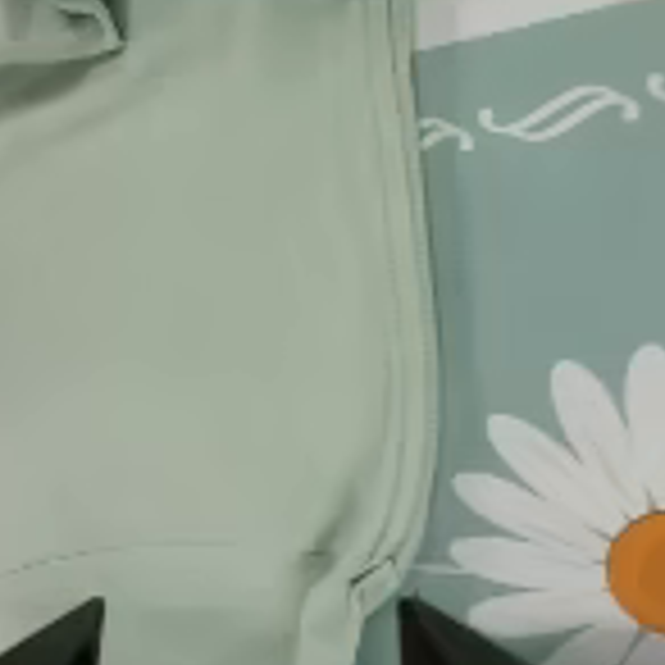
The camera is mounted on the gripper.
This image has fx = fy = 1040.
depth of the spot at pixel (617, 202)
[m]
0.242 m or so.

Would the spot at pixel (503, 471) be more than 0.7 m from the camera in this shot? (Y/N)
N

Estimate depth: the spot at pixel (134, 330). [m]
Looks like 0.312 m.

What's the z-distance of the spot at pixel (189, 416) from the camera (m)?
I'd estimate 0.317 m.

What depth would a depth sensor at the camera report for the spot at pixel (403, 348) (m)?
Roughly 0.279 m.

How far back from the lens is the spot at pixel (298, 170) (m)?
I'd say 0.270 m.

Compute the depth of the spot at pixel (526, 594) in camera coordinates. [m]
Roughly 0.296 m from the viewpoint.

